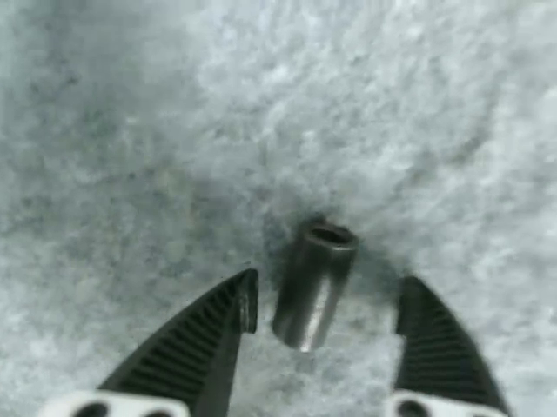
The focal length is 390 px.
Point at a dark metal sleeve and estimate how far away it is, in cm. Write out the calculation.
Position in the image: (316, 277)
Opposite edges: (292, 348), (332, 224)
Size in pixels = sqrt((332 - 292)**2 + (348 - 224)**2) = 130 px
Real size ~ 3.8 cm
Distance = focal length * real size / size in pixels = 390 * 3.8 / 130 = 11.4 cm
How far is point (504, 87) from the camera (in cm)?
10.3
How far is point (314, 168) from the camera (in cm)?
11.4
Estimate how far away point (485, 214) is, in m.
0.111
